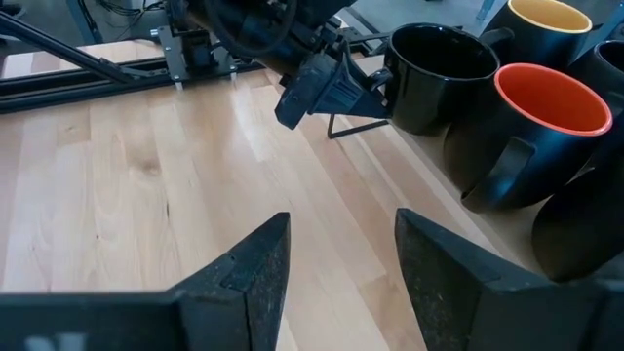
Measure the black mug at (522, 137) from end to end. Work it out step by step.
True size ≈ 14.0 cm
Endpoints: (464, 205), (574, 79)
Size in pixels = √((574 − 464)² + (205 − 79)²) = 167 px
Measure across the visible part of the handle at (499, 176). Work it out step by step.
True size ≈ 7.1 cm
Endpoints: (471, 210), (528, 143)
Size in pixels = √((528 − 471)² + (210 − 143)²) = 88 px
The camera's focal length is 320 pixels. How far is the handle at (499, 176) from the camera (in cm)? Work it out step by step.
Distance from the camera = focal length × true size / size in pixels = 320 × 7.1 / 88 = 25.8 cm
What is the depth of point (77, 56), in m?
0.517
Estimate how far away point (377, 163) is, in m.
0.528
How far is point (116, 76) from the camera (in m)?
0.557
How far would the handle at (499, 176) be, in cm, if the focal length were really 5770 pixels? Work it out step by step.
Distance from the camera = focal length × true size / size in pixels = 5770 × 7.1 / 88 = 465.5 cm
